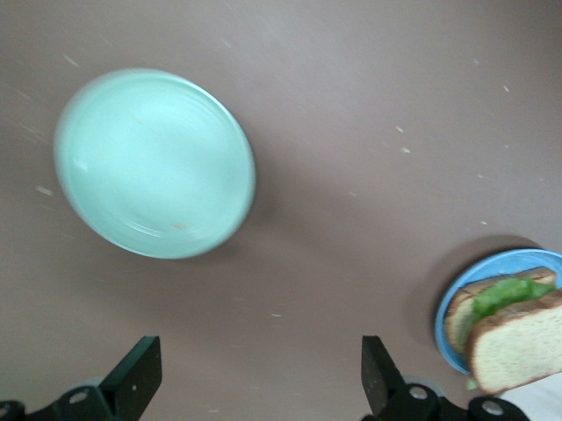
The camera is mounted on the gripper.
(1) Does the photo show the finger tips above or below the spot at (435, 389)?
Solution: Above
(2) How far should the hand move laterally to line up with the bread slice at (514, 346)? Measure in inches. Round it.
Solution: Right by 11 inches
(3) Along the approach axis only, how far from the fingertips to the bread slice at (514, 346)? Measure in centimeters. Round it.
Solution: 22 centimeters
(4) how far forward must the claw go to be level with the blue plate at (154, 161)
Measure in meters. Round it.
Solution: 0.22 meters
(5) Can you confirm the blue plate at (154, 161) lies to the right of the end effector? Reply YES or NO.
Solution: NO
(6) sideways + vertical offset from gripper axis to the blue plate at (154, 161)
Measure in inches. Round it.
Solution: Left by 5 inches, up by 4 inches
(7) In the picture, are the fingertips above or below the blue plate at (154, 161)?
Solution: Below
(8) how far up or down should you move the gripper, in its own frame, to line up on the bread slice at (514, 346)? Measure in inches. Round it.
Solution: Down by 4 inches
